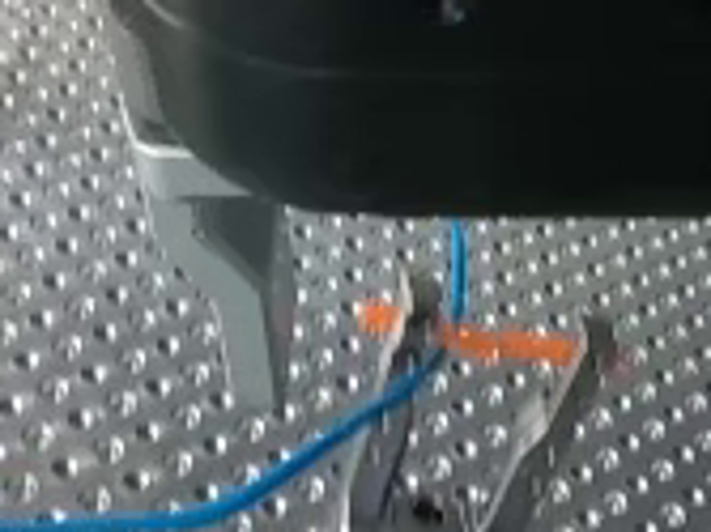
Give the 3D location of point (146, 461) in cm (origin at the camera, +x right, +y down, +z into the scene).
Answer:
(-6.1, 5.7, 37.9)

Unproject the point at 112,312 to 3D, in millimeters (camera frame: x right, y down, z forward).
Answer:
(-79, 15, 427)

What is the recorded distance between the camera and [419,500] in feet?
0.719

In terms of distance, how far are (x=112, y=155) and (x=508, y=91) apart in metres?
0.427

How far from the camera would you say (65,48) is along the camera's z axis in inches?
21.77

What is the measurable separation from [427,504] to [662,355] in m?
0.287

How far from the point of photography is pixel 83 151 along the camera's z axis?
1.630ft

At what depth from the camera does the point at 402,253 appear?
49.9 cm

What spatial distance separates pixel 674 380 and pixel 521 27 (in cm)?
41.2

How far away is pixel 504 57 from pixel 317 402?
34.3 cm

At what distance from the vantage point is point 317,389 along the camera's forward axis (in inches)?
16.69

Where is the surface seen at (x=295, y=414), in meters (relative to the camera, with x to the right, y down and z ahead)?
(-0.019, 0.048, 0.413)

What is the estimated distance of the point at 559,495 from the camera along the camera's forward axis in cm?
41.6

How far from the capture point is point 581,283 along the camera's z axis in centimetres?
51.2

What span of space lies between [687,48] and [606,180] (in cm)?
1.2

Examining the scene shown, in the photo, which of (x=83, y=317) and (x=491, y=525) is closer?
(x=491, y=525)

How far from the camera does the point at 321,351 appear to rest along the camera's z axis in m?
0.439

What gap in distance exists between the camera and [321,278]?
0.471m
